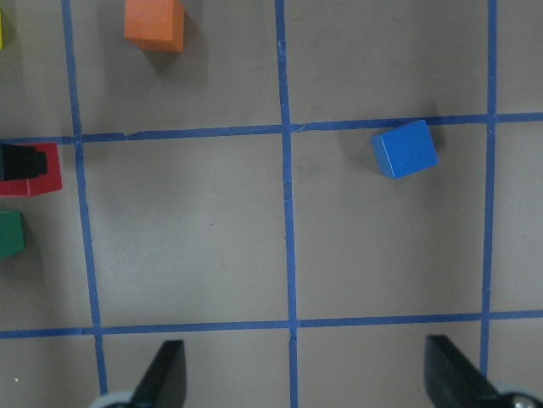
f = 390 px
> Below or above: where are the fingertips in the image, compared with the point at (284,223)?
Below.
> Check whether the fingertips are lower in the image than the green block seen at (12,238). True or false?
True.
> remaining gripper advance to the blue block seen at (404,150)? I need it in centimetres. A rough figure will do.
Approximately 26 centimetres.
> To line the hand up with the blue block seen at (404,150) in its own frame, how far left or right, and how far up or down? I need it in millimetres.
Right 124 millimetres, up 90 millimetres.
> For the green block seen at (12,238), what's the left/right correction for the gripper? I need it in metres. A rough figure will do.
Left 0.32 metres.
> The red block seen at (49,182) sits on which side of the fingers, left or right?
Left.
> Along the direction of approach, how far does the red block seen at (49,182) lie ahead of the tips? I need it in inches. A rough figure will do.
Approximately 10 inches.
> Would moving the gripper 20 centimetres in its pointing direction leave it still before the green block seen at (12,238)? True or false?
True.
